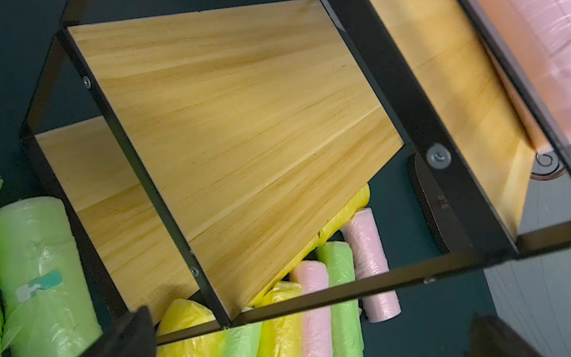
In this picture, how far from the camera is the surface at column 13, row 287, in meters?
0.289 meters.

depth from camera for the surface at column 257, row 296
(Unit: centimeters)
24.9 centimeters.

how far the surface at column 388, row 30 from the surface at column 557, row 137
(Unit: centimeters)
5.4 centimeters.

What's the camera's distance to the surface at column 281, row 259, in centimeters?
26.8 centimeters.

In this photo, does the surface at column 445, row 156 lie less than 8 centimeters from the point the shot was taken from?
No.

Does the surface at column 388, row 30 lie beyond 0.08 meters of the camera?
Yes.

